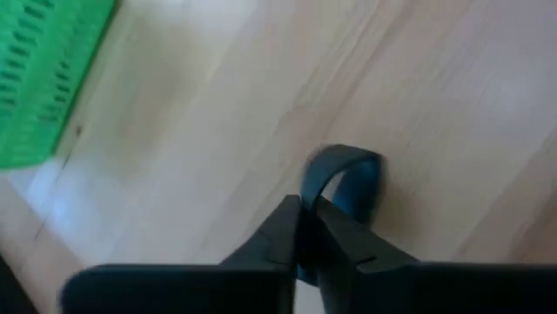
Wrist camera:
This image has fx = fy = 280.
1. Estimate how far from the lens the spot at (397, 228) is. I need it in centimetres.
11.1
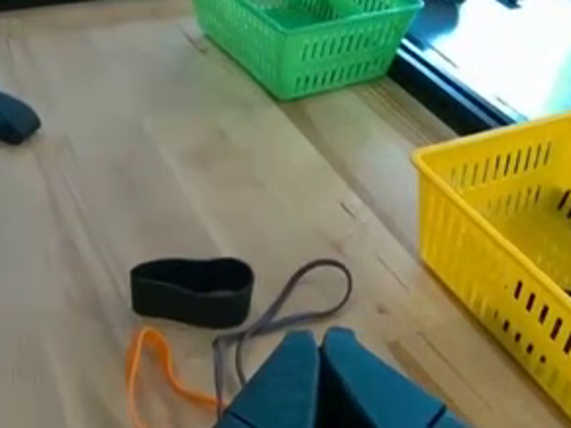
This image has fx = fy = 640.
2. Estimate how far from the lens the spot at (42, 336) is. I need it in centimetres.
26.5
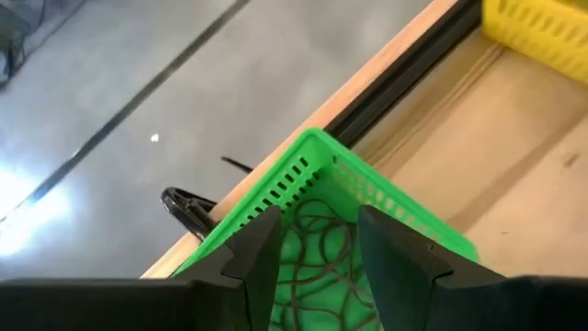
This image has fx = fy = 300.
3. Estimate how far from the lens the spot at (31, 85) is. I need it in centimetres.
188.5
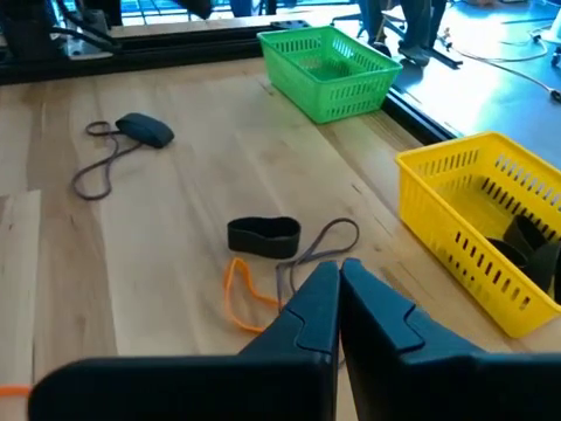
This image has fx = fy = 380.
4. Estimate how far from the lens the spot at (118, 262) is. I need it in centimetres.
27.6
